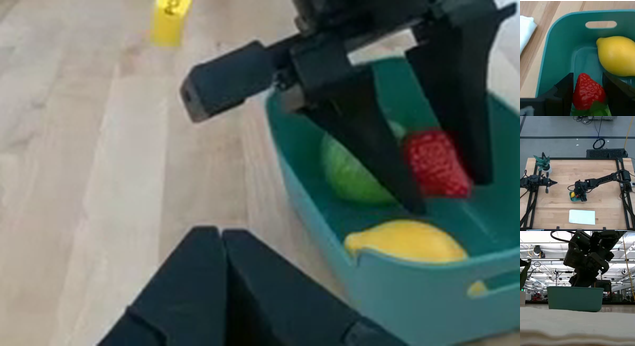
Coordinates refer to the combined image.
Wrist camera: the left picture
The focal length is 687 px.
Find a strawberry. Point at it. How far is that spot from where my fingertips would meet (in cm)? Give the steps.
Where the fingertips would meet: pixel (227, 265), depth ≈ 11.0 cm
Strawberry: pixel (438, 161), depth ≈ 30.5 cm
Ahead = object depth − fingertip depth = 30.5 − 11.0 = 19.5 cm
Right of the fingertips ≈ 11.2 cm
Down from the fingertips ≈ -1.2 cm
Distance = √(ahead² + right² + down²) = √(19.5² + 11.2² + (-1.2)²) = 22.5 cm
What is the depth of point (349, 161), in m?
0.334
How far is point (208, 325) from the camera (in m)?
0.073
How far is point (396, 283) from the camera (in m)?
0.256
